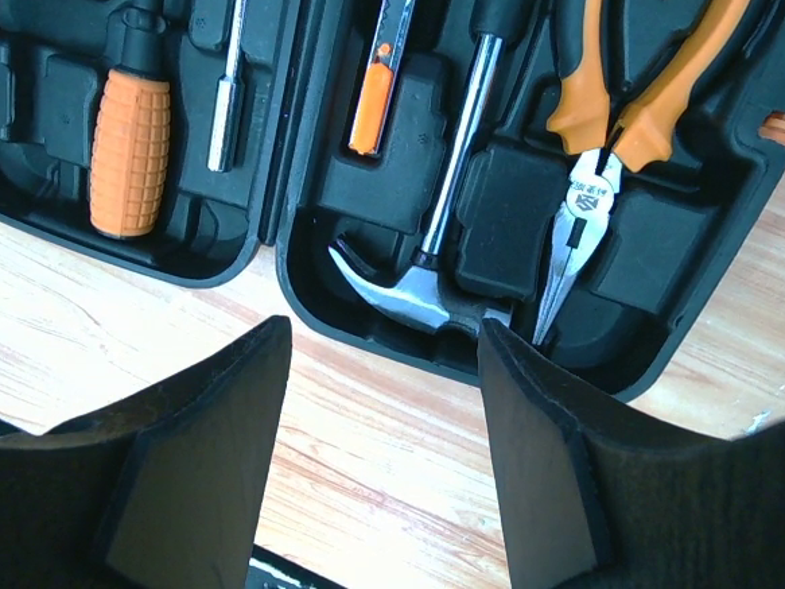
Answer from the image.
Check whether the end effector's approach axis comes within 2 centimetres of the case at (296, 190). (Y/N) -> N
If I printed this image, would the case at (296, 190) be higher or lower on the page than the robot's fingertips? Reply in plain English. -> The case at (296, 190) is higher in the image.
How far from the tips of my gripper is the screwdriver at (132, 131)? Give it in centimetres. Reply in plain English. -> The distance separating the screwdriver at (132, 131) from the fingertips is 12.3 centimetres.
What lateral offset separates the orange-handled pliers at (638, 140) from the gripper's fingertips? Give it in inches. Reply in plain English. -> The TCP must translate sideways to align with the orange-handled pliers at (638, 140), by 3.2 inches right.
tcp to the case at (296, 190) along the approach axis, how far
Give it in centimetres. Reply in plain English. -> The fingertips would draw even with the case at (296, 190) after a forward move of 5.6 centimetres.
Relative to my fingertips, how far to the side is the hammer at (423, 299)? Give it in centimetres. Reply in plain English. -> Laterally, the hammer at (423, 299) lies away from the gripper tips by 1.3 centimetres right.
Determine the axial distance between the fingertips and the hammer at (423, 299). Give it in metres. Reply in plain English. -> To be level with the hammer at (423, 299), the gripper must still advance 0.034 metres.
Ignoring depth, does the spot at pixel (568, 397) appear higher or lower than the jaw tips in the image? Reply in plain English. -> The spot at pixel (568, 397) is lower in the image.
